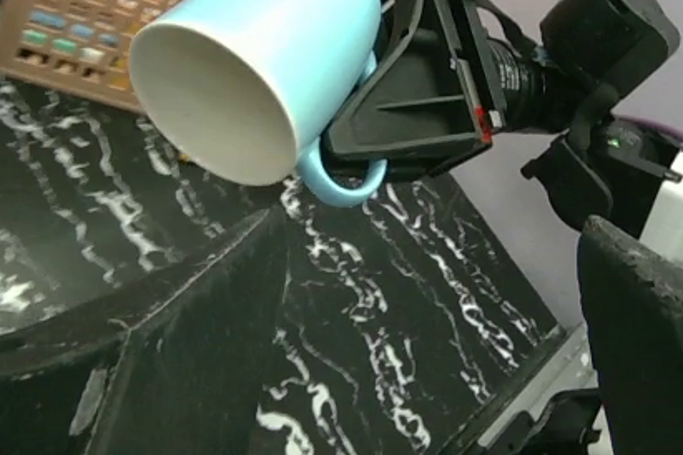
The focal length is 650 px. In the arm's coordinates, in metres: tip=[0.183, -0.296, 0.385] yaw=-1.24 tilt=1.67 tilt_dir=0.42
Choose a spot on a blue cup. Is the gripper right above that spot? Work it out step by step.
Blue cup: at (243, 73)
Where the gripper would land: below the picture
Gap right in the picture ≈ -0.035 m
Gap up in the picture ≈ 0.116 m
Picture right, in the arm's axes = (cos(yaw), sin(yaw)) = (cos(-1.24), sin(-1.24)) = (0.325, -0.946)
Picture up, in the arm's axes = (-sin(yaw), cos(yaw)) = (0.946, 0.325)
Move = gap right × picture right + gap up × picture up = -0.035 × (0.325, -0.946) + 0.116 × (0.946, 0.325) = (0.098, 0.071) m
Goal = tip + move = (0.183, -0.296) + (0.098, 0.071) = (0.281, -0.225) m
Length of the move = √(0.098² + 0.071²) = 0.121 m
Lined up (within 0.02 m)? 0.121 ≥ 0.02, so no
